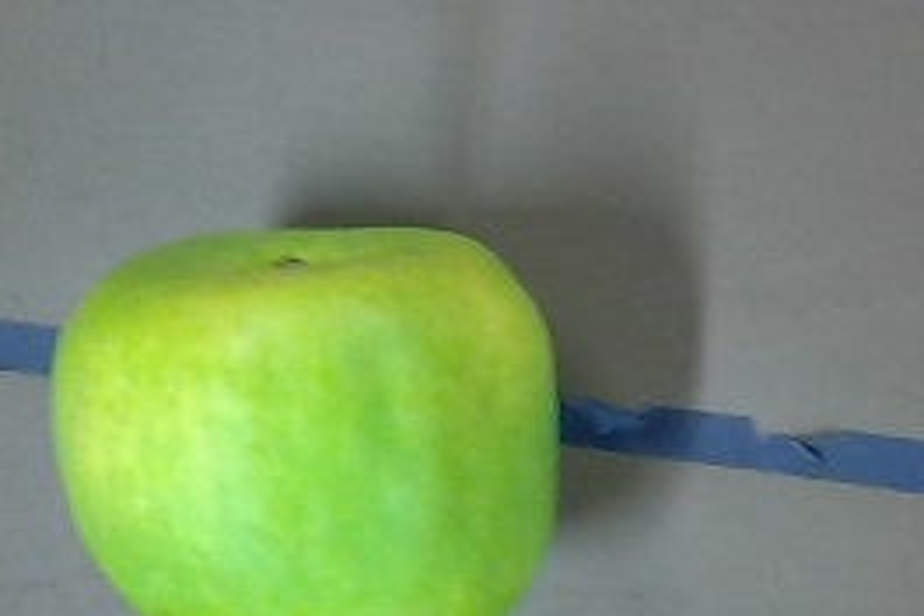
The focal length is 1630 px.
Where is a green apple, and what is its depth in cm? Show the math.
Position in the image: (306, 418)
Opposite edges: (57, 458), (554, 458)
Apparent span = 554 - 57 = 497 px
Real span ≈ 7.5 cm
Distance from the camera = focal length · real span / apparent span = 1630 · 7.5 / 497 = 24.6 cm
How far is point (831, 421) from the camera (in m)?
0.29
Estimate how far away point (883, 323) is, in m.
0.28
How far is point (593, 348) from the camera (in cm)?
29.0
